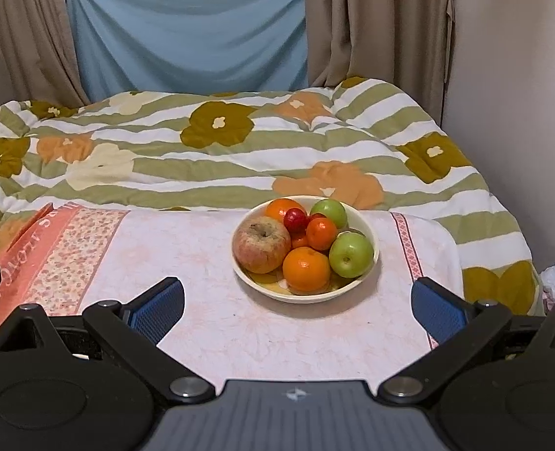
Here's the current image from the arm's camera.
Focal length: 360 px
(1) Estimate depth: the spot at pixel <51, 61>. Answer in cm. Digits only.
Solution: 133.6
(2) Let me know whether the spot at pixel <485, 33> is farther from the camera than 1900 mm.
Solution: No
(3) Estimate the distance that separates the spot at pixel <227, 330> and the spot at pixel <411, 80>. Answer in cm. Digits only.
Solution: 144.6
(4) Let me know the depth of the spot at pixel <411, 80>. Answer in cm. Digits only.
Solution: 145.8
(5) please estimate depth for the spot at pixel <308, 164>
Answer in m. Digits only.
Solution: 1.004
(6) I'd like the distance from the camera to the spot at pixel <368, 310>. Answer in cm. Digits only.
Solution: 42.9
